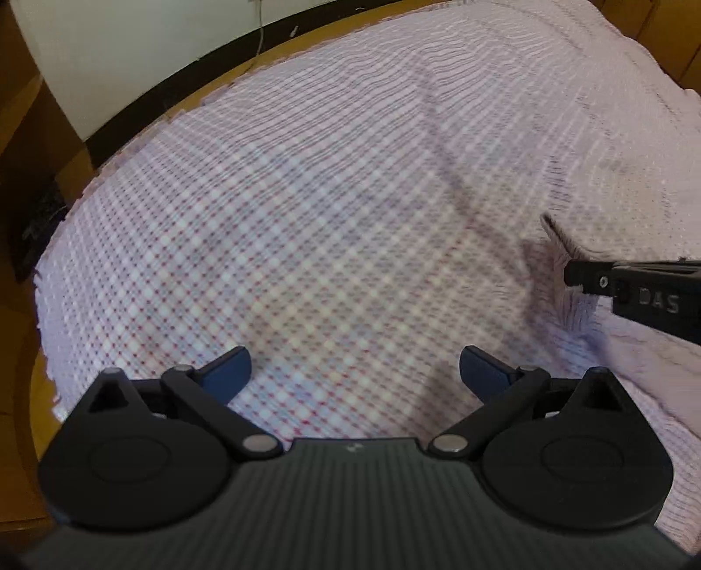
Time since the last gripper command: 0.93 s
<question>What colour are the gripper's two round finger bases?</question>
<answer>The gripper's round finger bases are black.</answer>
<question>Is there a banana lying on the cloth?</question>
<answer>No, there isn't.</answer>
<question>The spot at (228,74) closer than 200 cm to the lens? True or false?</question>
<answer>true</answer>
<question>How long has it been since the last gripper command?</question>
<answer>It has been 0.93 s since the last gripper command.</answer>
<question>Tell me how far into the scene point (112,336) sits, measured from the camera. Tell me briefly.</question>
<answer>Judging by eye, point (112,336) is 14.6 cm from the camera.</answer>
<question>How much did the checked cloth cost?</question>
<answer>The photo can't tell me what the checked cloth cost.</answer>
